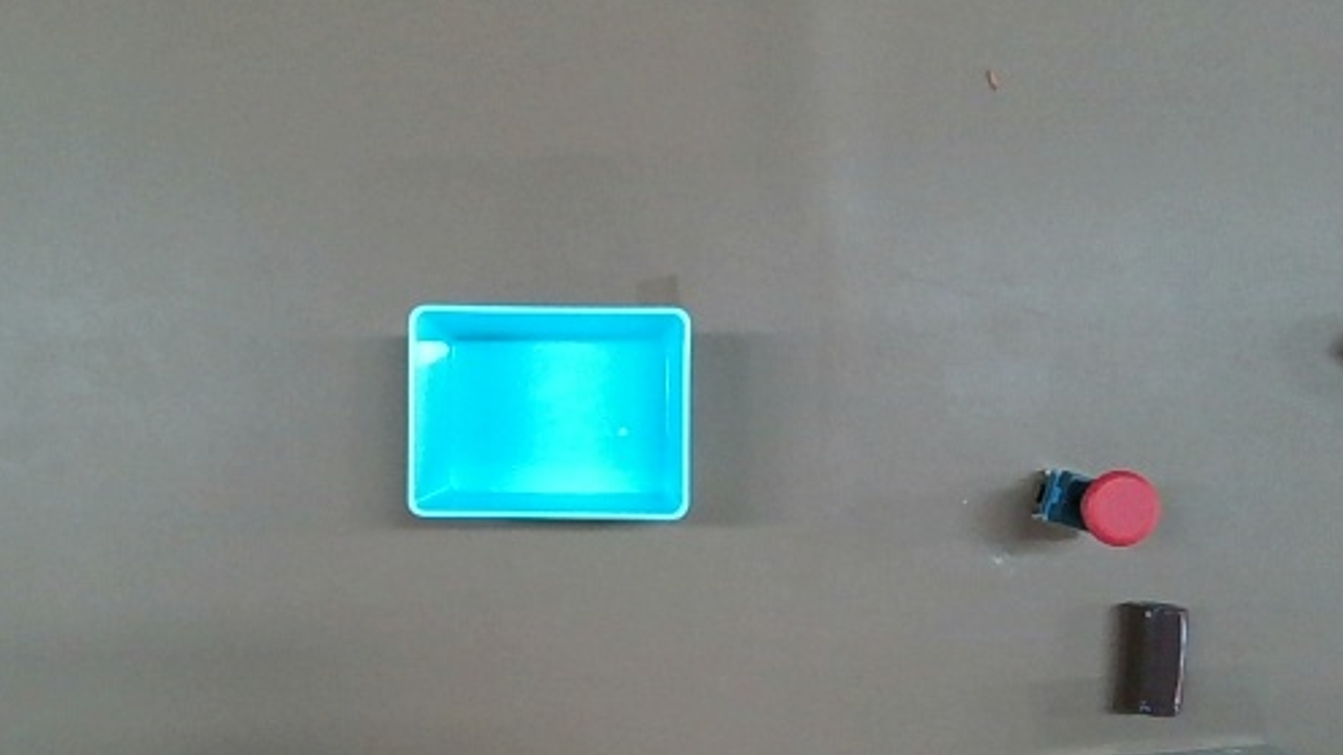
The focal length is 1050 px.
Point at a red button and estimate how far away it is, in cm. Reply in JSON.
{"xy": [1122, 507], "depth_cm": 53.7}
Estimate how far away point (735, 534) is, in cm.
61.1
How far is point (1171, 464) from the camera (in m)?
0.605
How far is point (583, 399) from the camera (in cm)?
61.2
